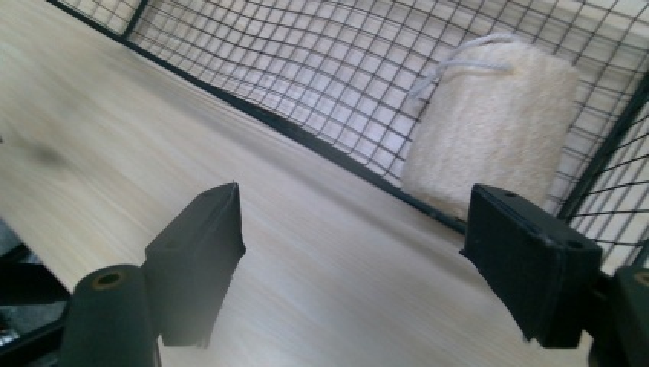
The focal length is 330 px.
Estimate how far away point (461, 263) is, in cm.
18.9
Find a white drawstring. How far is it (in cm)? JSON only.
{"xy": [476, 43], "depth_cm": 15.3}
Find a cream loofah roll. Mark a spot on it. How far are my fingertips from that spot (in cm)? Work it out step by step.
Where the fingertips would meet: at (350, 202), depth ≈ 11.2 cm
Cream loofah roll: at (490, 136), depth ≈ 13.3 cm
Forward = object depth − fingertip depth = 13.3 − 11.2 = 2.1 cm
Right of the fingertips ≈ 5.8 cm
Down from the fingertips ≈ -2.5 cm
Distance = √(forward² + right² + down²) = √(2.1² + 5.8² + (-2.5)²) = 6.7 cm
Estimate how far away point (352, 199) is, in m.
0.214
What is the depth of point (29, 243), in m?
0.302
